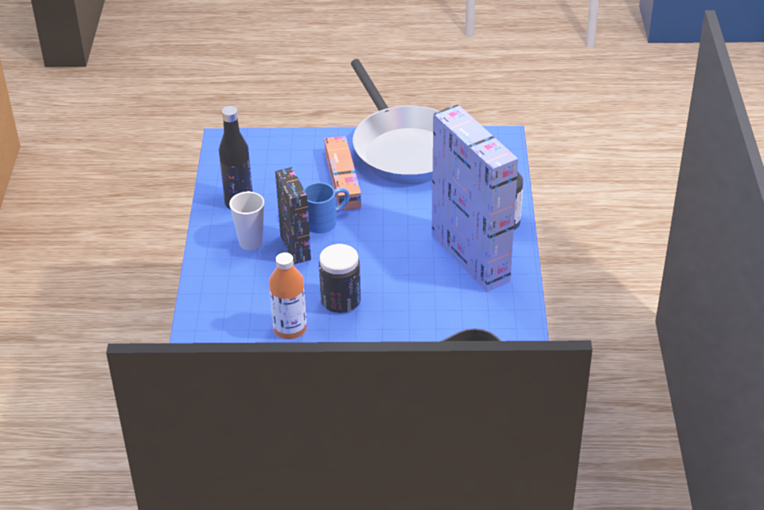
sensor-to-point x=424, y=10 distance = 461 cm
distance from camera to the box at x=473, y=196 = 262 cm
farther from viewpoint the jar at x=340, y=278 vs point x=442, y=41 = point x=442, y=41
distance from camera to the mug at x=323, y=206 = 281 cm
viewer distance to point x=331, y=163 = 296 cm
nearer item, point x=181, y=233 vs point x=319, y=220 = point x=319, y=220
point x=450, y=253 camera distance = 280 cm
